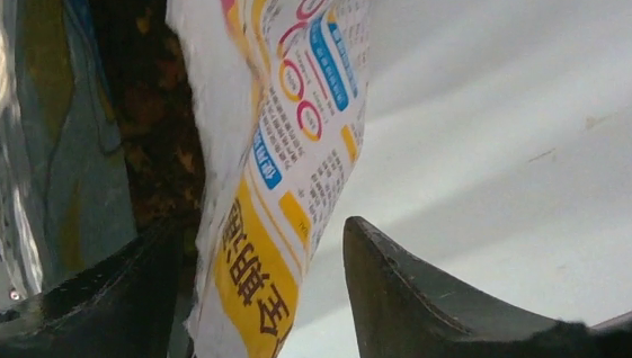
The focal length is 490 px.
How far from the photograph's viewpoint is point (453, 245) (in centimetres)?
48.2

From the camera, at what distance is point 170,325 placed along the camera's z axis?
13.2 cm

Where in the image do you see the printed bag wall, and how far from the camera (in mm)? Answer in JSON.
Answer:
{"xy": [276, 118], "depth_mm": 181}

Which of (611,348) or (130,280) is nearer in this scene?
(611,348)

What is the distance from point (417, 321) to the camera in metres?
0.08

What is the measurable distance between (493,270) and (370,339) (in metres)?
0.43

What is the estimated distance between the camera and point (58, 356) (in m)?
0.06

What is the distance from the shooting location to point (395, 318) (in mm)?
92

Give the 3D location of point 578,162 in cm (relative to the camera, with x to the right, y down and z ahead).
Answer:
(23.0, -1.5, 45.4)

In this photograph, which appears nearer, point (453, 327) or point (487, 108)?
point (453, 327)

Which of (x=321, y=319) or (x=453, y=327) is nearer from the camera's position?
(x=453, y=327)

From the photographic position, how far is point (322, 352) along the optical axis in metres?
0.54

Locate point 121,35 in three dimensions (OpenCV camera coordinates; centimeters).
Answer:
(-7.4, -5.5, 17.6)

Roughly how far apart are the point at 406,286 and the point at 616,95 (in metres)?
0.41

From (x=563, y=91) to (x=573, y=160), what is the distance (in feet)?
0.23

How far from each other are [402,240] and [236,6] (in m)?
0.36

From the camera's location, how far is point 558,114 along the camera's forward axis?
0.42m

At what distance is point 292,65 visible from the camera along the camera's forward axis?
193mm
